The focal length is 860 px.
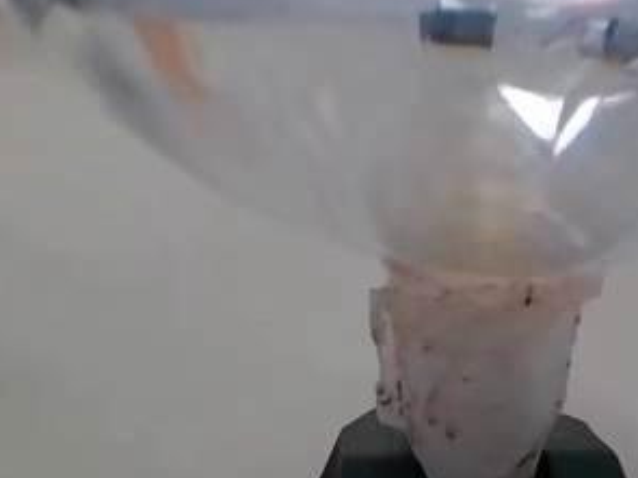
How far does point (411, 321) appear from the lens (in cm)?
6.8

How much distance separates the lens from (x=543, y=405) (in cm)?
7.1

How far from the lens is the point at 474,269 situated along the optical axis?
0.06 m

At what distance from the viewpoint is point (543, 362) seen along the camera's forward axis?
0.07 meters

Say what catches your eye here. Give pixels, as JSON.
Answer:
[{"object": "glass", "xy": [479, 109]}]
